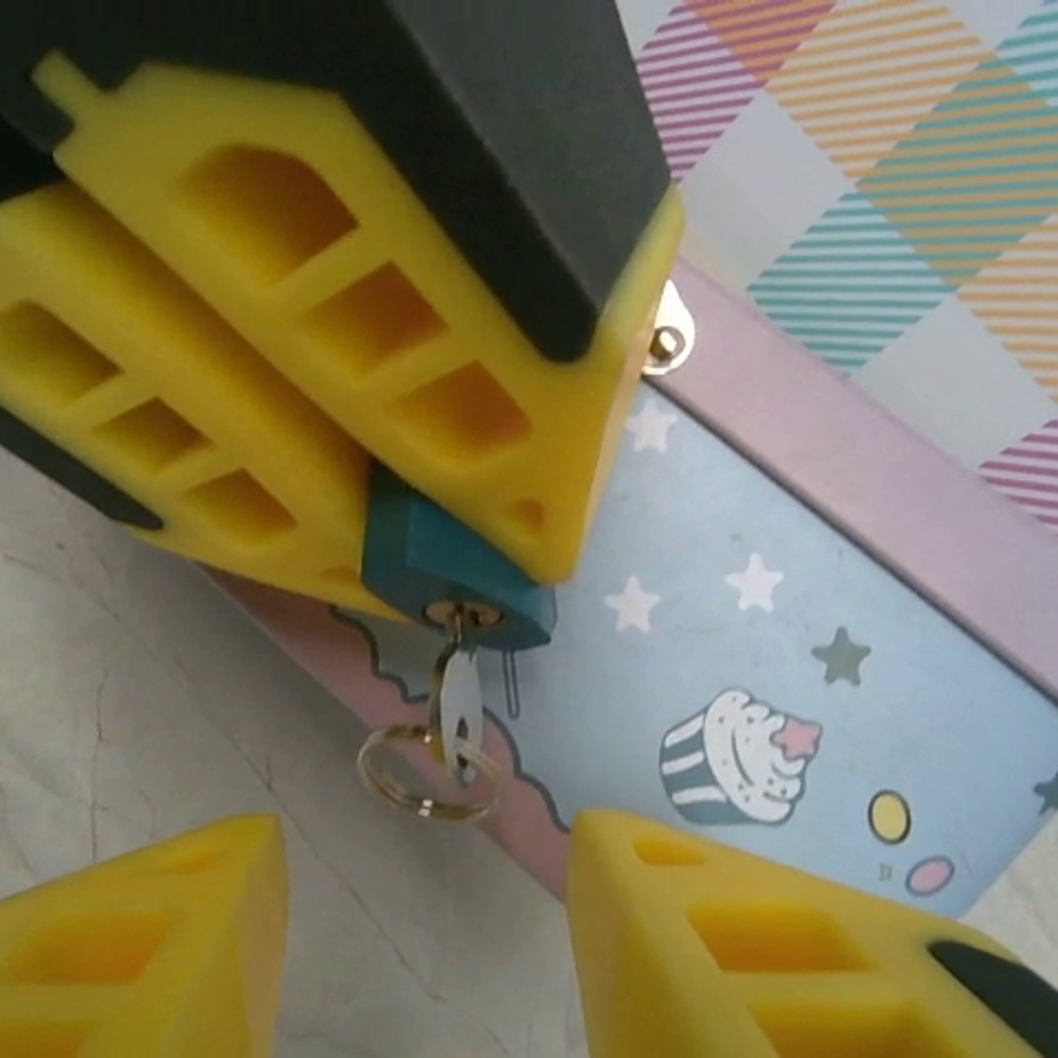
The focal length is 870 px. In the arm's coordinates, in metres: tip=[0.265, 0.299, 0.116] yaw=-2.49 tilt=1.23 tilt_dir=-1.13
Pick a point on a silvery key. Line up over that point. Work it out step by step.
Silvery key: pixel (461, 695)
Where the gripper would land: (140, 1035)
Gap right in the picture ≈ 0.003 m
Gap up in the picture ≈ 0.019 m
Picture right, in the arm's axes = (cos(yaw), sin(yaw)) = (cos(-2.49), sin(-2.49)) = (-0.795, -0.606)
Picture up, in the arm's axes = (-sin(yaw), cos(yaw)) = (0.606, -0.795)
Move = gap right · picture right + gap up · picture up = 0.003 · (-0.795, -0.606) + 0.019 · (0.606, -0.795) = (0.009, -0.017) m
Target = tip + move = (0.265, 0.299) + (0.009, -0.017) = (0.274, 0.282) m
Distance to move = √(0.009² + (-0.017)²) = 0.019 m
Lined up already (within 0.02 m)? 0.019 < 0.02, so yes
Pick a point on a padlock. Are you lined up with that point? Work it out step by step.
Padlock: pixel (457, 578)
Where the gripper would land: (140, 1035)
Gap right in the picture ≈ -0.010 m (measured parallel to the ground, though from here the point appears right of the landing spot)
Gap up in the picture ≈ 0.019 m
Picture right, in the arm's axes = (cos(yaw), sin(yaw)) = (cos(-2.49), sin(-2.49)) = (-0.795, -0.606)
Picture up, in the arm's axes = (-sin(yaw), cos(yaw)) = (0.606, -0.795)
Move = gap right · picture right + gap up · picture up = -0.010 · (-0.795, -0.606) + 0.019 · (0.606, -0.795) = (0.019, -0.009) m
Target = tip + move = (0.265, 0.299) + (0.019, -0.009) = (0.284, 0.290) m
Distance to move = √(0.019² + (-0.009)²) = 0.021 m
Lined up (within 0.02 m)? 0.021 ≥ 0.02, so no
